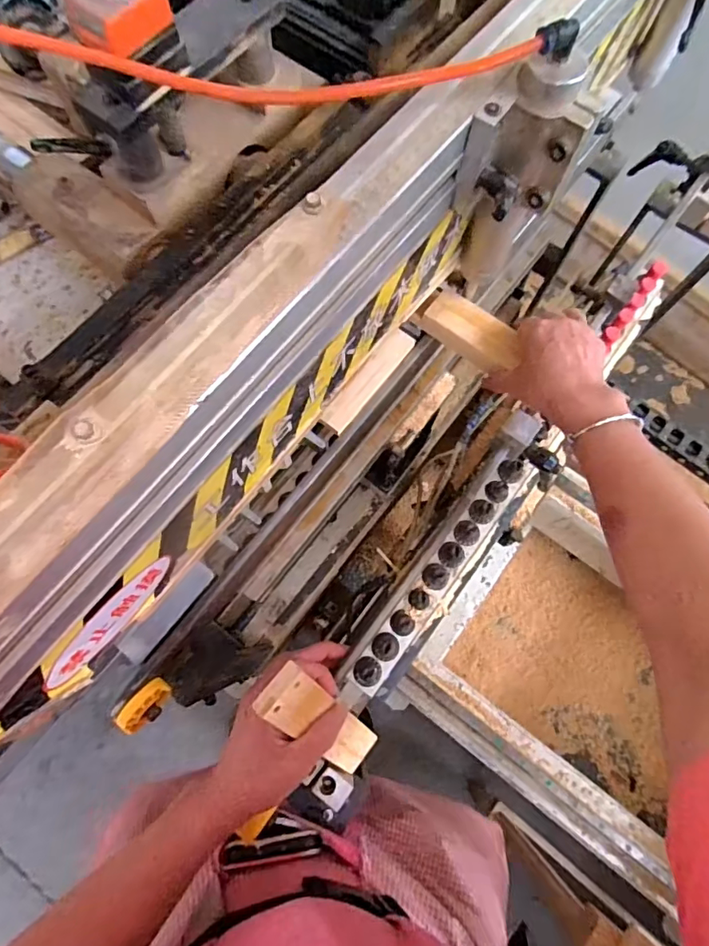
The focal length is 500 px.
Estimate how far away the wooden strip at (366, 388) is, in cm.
50.9
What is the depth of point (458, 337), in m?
0.49
